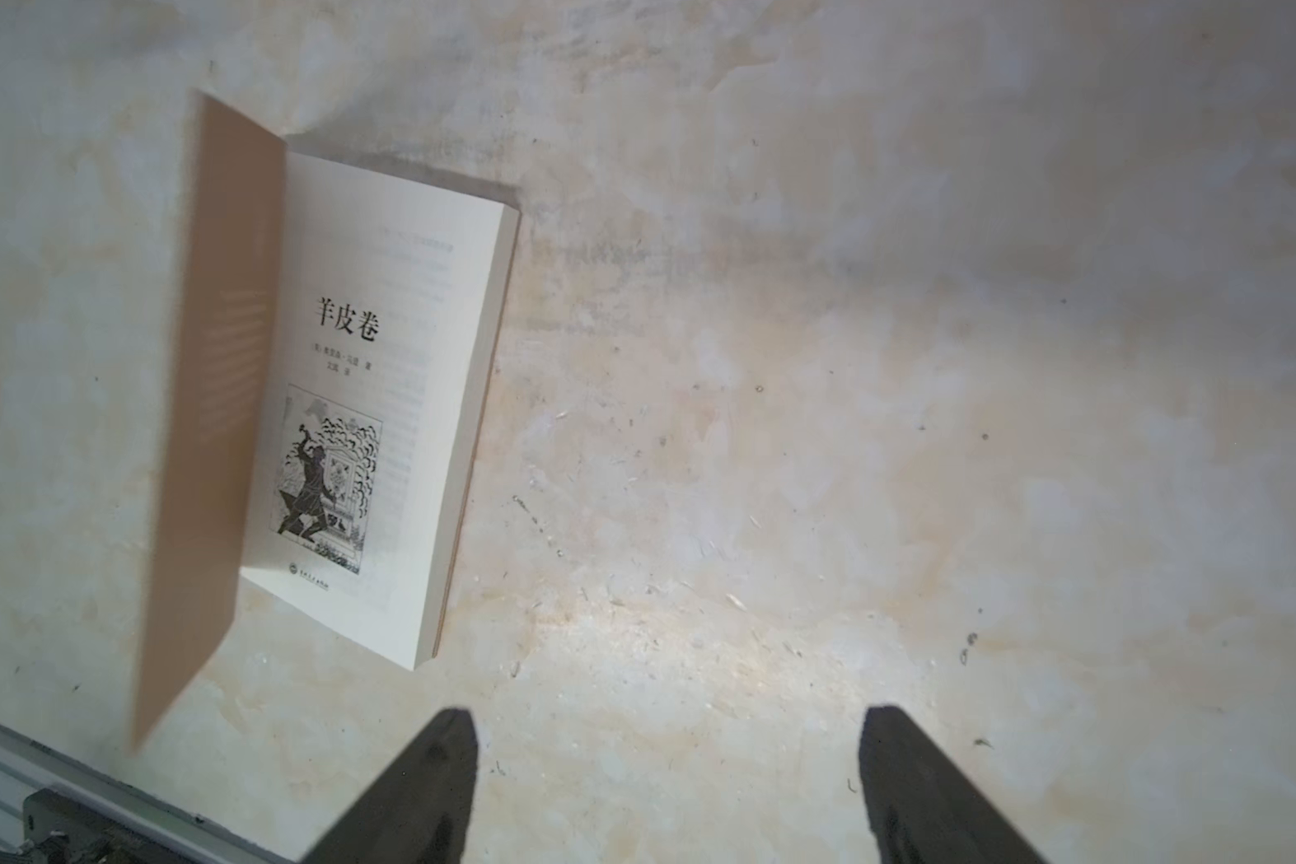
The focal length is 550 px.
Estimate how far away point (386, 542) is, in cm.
27.2
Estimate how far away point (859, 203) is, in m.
0.205
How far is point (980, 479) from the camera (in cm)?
19.9
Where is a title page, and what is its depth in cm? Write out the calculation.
Pixel: (365, 404)
Edge pixels: (329, 630), (404, 176)
Size in the image = √((404 − 329)² + (630 − 176)²) = 460 px
True size ≈ 21.9 cm
Depth = focal length × true size / size in the image = 550 × 21.9 / 460 = 26.2 cm
